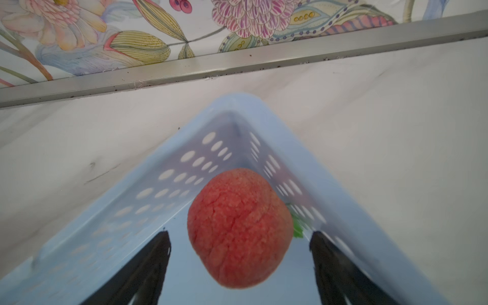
Do you need to move left to be aligned with the blue basket at (187, 163)? Write 1 for yes and 0 for no.
1
How far to go forward till I'm level with the blue basket at (187, 163)? Answer in millimetres. No need to be exact.
17
Looking through the gripper camera, what's the vertical distance between the gripper's aim line and the blue basket at (187, 163)? Answer in millimetres. No need to be exact.
up 38
